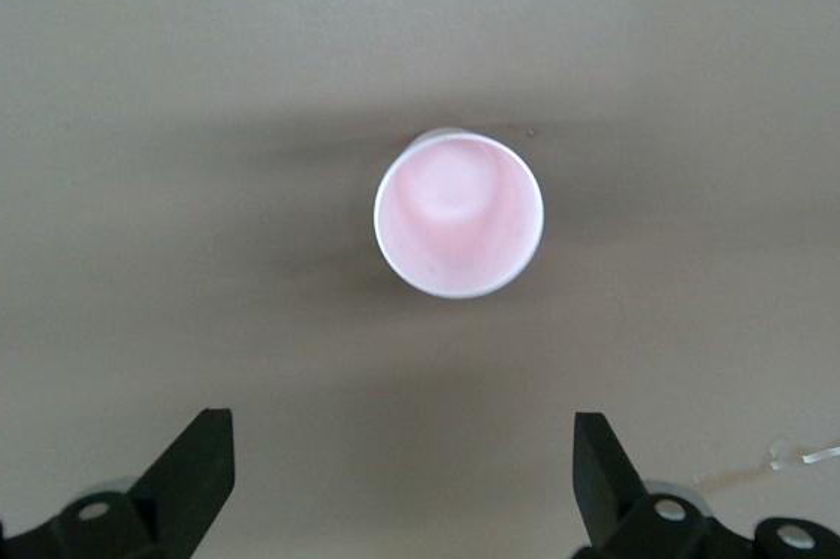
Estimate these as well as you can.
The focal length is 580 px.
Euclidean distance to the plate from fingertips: no plate in this image
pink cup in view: yep
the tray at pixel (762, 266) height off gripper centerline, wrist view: not in the image
